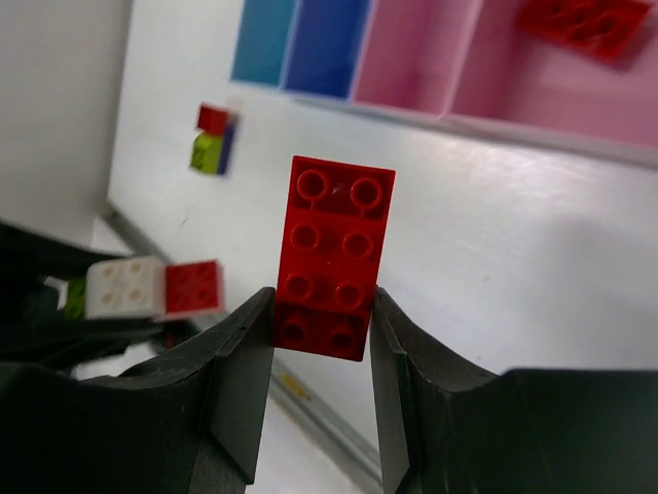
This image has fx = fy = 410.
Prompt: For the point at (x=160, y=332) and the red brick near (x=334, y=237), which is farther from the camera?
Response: The point at (x=160, y=332).

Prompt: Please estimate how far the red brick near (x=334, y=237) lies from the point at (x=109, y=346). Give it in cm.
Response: 21 centimeters.

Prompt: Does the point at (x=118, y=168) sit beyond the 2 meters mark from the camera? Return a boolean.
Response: False

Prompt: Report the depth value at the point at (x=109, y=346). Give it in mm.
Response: 257 millimeters.

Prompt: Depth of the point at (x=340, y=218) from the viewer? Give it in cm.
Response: 12 centimeters.

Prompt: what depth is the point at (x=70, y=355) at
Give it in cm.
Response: 25 centimeters.

